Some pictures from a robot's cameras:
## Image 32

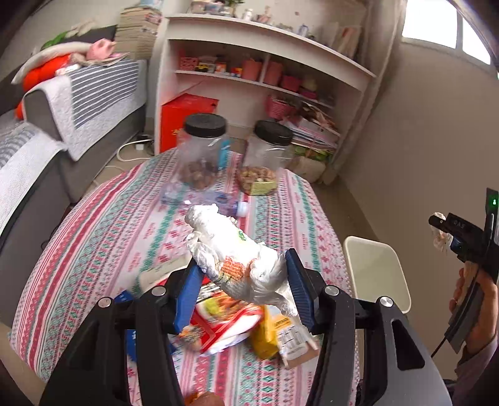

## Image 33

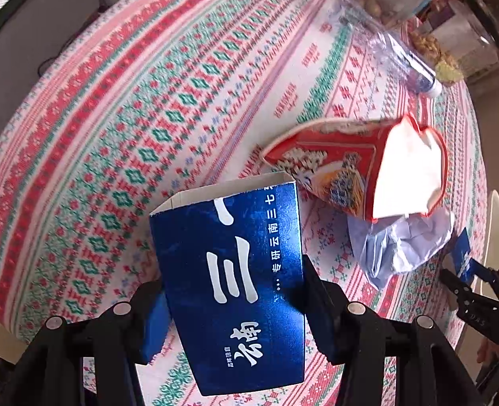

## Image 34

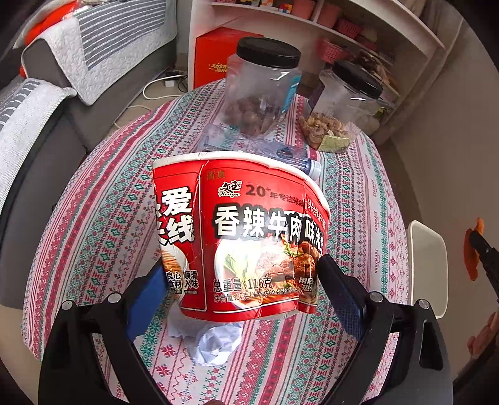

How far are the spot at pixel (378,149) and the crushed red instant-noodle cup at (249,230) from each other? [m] 1.104 metres
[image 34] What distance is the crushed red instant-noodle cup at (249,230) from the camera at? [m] 0.092 metres
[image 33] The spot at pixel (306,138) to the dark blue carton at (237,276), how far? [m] 0.114 metres
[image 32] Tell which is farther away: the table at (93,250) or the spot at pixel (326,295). The table at (93,250)
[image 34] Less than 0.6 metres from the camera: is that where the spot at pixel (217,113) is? Yes
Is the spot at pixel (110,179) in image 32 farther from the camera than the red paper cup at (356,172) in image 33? Yes
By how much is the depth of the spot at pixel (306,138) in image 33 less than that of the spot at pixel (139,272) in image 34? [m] 0.028 metres
